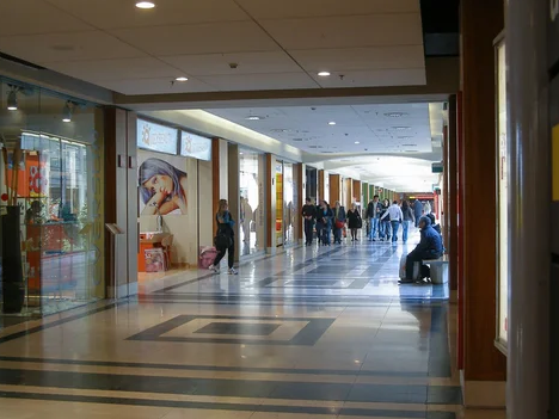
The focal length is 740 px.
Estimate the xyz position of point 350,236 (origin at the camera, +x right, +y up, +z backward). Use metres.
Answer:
(2.87, -1.11, -30.21)

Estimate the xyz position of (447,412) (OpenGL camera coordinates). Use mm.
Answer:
(1095, -1327, -4894)

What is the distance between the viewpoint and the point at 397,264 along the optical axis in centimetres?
1622

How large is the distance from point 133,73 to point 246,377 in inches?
168

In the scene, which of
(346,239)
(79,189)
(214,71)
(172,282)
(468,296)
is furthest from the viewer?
(346,239)

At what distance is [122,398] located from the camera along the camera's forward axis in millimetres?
5265

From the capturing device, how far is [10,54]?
7410 millimetres

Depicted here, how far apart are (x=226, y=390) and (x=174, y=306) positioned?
4.55 meters

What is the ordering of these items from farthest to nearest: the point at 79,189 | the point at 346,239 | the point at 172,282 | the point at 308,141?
the point at 346,239
the point at 308,141
the point at 172,282
the point at 79,189

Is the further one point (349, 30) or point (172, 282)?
point (172, 282)

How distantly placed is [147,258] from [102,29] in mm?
9272

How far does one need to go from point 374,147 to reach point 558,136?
2064 cm

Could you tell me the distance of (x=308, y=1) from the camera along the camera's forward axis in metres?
5.71

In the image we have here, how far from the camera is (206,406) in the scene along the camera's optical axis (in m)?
5.03

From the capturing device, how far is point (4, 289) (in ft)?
28.4

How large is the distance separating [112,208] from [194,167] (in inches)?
211

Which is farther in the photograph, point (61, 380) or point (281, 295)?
point (281, 295)

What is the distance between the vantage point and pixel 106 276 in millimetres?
10748

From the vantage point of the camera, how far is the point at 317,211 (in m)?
23.3

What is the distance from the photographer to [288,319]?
868 centimetres

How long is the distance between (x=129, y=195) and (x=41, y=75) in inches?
118

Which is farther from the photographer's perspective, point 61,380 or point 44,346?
point 44,346

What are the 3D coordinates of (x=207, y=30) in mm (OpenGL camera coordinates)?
(-638, 1580, -6538)
